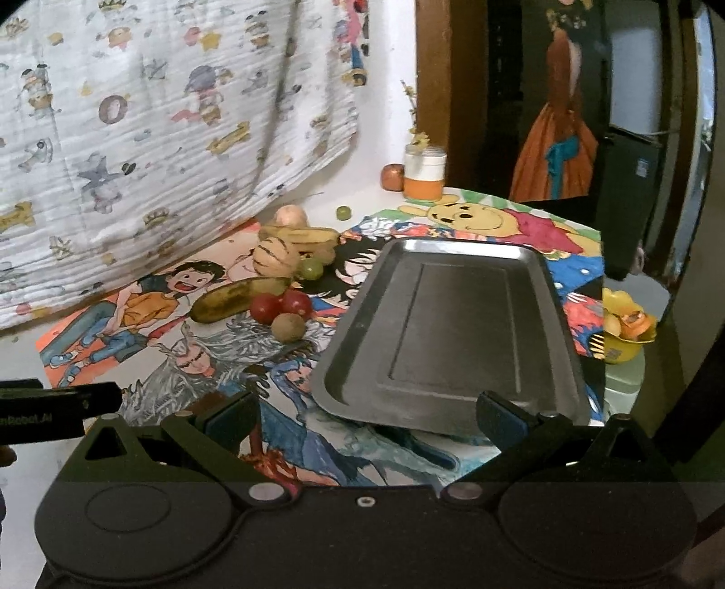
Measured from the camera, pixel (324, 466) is 19.3 cm away.
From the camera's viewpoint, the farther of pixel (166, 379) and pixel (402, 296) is pixel (402, 296).
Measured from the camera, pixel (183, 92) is 29.9 cm away.
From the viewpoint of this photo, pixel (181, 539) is 3.8 cm away.
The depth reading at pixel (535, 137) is 83.5 cm.
